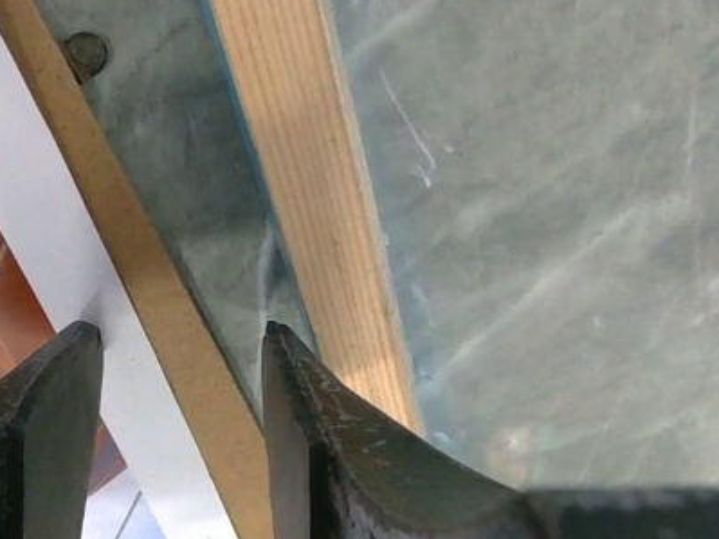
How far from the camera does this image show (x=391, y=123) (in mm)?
144

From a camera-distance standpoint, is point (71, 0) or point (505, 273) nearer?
point (71, 0)

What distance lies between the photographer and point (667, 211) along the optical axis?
177 mm

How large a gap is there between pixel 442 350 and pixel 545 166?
0.046 metres

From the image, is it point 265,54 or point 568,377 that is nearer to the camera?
point 265,54

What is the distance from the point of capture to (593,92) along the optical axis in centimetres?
15.5

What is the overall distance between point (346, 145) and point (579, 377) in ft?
0.298

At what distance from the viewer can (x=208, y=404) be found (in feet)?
0.532

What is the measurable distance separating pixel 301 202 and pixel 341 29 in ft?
0.107

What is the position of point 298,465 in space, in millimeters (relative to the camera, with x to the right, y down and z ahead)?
(-7, 23, 93)

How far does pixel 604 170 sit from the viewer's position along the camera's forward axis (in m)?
0.166

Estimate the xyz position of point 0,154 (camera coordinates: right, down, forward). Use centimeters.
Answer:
(-5.9, -1.9, 11.9)

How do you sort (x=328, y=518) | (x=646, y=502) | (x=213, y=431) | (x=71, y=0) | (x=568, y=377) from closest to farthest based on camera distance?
1. (x=646, y=502)
2. (x=328, y=518)
3. (x=71, y=0)
4. (x=213, y=431)
5. (x=568, y=377)

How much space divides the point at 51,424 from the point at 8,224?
0.045 metres

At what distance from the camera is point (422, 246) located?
0.162m

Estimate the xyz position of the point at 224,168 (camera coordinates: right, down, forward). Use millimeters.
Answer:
(-25, -18, 138)

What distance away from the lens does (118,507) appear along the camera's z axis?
0.561ft

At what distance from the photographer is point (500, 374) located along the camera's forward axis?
190 millimetres

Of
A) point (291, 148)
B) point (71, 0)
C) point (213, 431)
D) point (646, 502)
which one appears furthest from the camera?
point (213, 431)

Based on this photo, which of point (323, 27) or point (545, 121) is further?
point (545, 121)

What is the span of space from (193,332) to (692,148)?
0.349 ft

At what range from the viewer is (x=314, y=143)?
0.140 m

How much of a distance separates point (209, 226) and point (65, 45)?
0.043 metres
